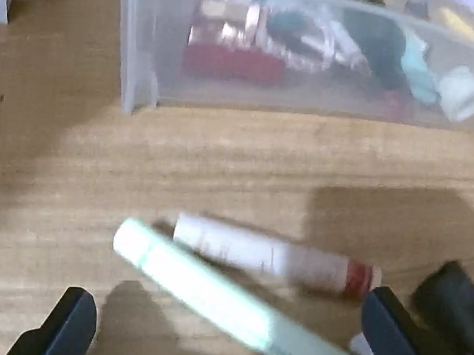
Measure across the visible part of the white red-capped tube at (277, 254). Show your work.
Real size: about 1.4 cm
Edges: (272, 274), (282, 239)
Size in the image = sqrt((282 - 272)^2 + (274 - 239)^2) = 36 px
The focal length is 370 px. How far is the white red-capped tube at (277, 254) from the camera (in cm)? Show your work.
Distance from the camera = focal length * real size / size in the image = 370 * 1.4 / 36 = 14.4 cm
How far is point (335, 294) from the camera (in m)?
0.146
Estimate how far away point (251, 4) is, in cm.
14.7
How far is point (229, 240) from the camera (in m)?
0.139
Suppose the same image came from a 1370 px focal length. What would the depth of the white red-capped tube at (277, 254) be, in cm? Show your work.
Distance from the camera = focal length * real size / size in the image = 1370 * 1.4 / 36 = 53.3 cm
